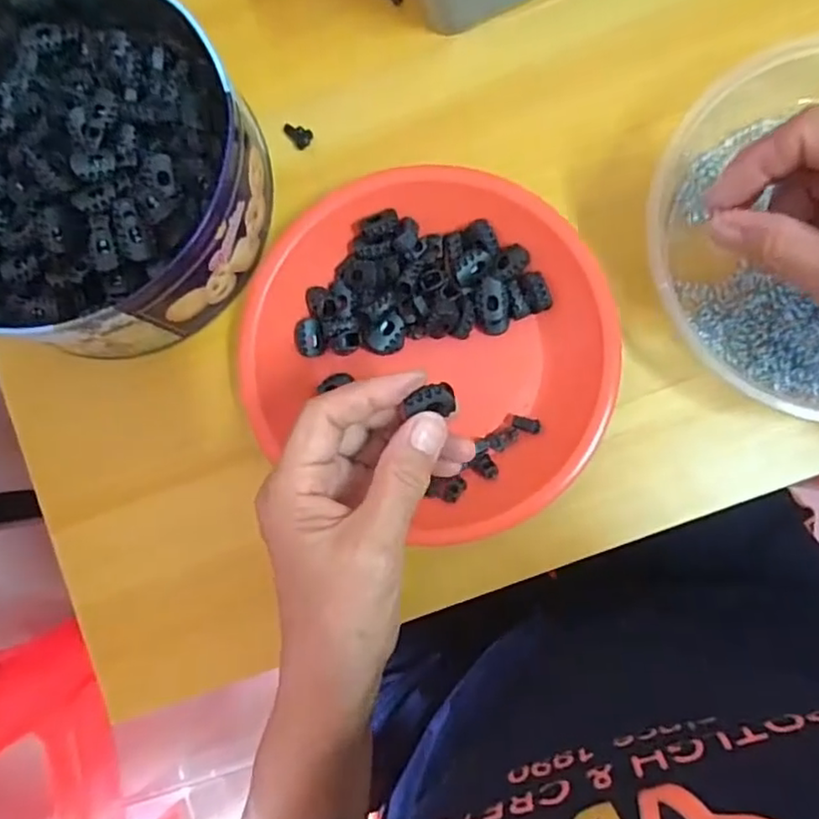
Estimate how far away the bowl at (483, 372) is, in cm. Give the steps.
Opposite edges: (238, 355), (622, 355)
True size ~ 21.1 cm
Size in the image = 622 - 238 = 384 px
Focal length ~ 640 px
Distance = focal length * true size / size in the image = 640 * 21.1 / 384 = 35.2 cm
